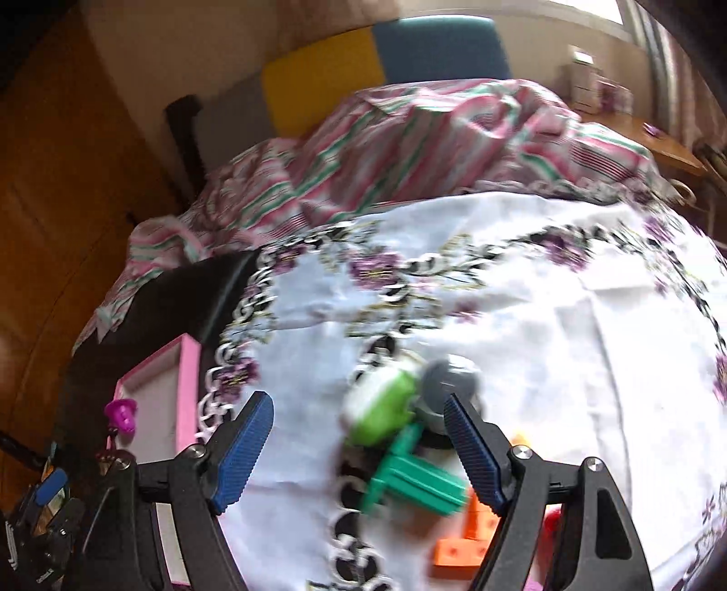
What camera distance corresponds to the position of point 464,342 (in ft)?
0.782

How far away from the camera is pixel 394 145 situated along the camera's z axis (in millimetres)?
461

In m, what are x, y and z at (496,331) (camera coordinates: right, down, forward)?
(0.128, 0.013, 0.234)

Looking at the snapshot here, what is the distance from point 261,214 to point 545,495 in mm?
655

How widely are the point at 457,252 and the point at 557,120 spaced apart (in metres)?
0.335

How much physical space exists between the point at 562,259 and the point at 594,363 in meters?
0.130

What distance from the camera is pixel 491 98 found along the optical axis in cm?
35.4

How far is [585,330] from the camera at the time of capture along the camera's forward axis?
199 millimetres

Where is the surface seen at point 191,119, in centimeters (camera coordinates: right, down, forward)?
(-71.0, -84.7, 80.8)

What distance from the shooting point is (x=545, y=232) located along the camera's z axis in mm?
273

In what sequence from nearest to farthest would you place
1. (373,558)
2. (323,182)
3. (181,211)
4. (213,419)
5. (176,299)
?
1. (373,558)
2. (213,419)
3. (176,299)
4. (323,182)
5. (181,211)

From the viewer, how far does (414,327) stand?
0.264m

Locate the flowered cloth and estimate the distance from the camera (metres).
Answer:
(568, 328), 0.207 metres

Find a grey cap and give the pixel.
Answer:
(450, 387)

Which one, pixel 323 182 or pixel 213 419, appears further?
pixel 323 182

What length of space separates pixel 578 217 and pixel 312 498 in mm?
434

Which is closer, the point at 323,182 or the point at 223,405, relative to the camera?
the point at 223,405

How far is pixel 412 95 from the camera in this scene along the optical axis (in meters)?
0.481

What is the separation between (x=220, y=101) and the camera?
0.701m
